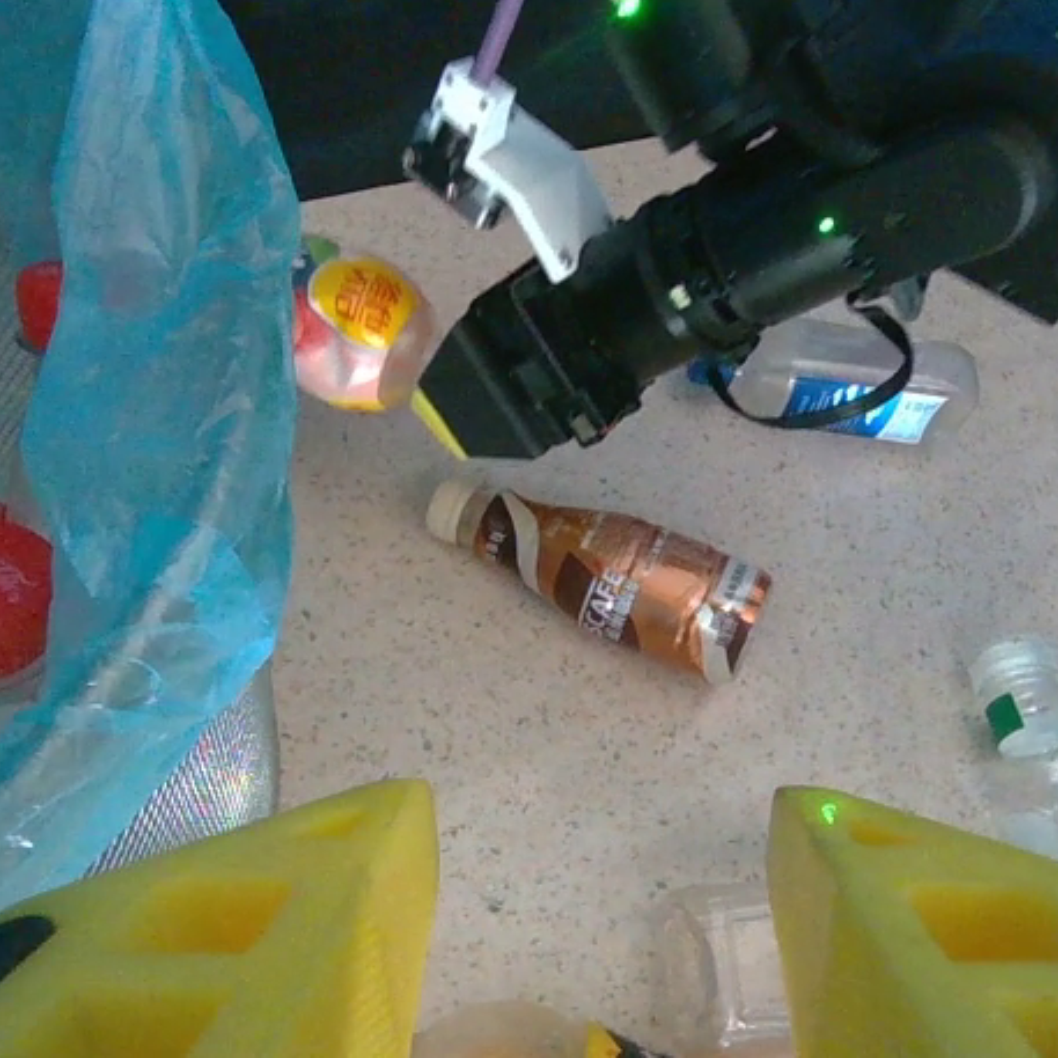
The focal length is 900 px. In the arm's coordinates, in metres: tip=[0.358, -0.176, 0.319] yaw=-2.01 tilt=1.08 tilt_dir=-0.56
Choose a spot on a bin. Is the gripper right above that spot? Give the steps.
Bin: pixel (126, 410)
Spot straight below the gripper: (425, 1032)
Offset right in the picture ~ -0.071 m
Offset up in the picture ~ 0.066 m
Picture right, in the arm's axes = (cos(yaw), sin(yaw)) = (cos(-2.01), sin(-2.01)) = (-0.425, -0.905)
Picture up, in the arm's axes = (-sin(yaw), cos(yaw)) = (0.905, -0.425)
Move = offset right * picture right + offset up * picture up = -0.071 * (-0.425, -0.905) + 0.066 * (0.905, -0.425) = (0.090, 0.036) m
Target = tip + move = (0.358, -0.176) + (0.090, 0.036) = (0.448, -0.140) m
Length of the move = sqrt(0.090**2 + 0.036**2) = 0.097 m
Lined up (within 0.02 m)? 0.097 >= 0.02, so no
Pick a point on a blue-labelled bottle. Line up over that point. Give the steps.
Blue-labelled bottle: pixel (843, 387)
Spot straight below the gripper: (425, 1032)
Offset right in the picture ~ 0.190 m
Offset up in the picture ~ 0.310 m
Picture right, in the arm's axes = (cos(yaw), sin(yaw)) = (cos(-2.01), sin(-2.01)) = (-0.425, -0.905)
Picture up, in the arm's axes = (-sin(yaw), cos(yaw)) = (0.905, -0.425)
Move = offset right * picture right + offset up * picture up = 0.190 * (-0.425, -0.905) + 0.310 * (0.905, -0.425) = (0.200, -0.304) m
Target = tip + move = (0.358, -0.176) + (0.200, -0.304) = (0.558, -0.480) m
Length of the move = sqrt(0.200**2 + (-0.304)**2) = 0.364 m
Lined up already (within 0.02 m)? 0.364 >= 0.02, so no
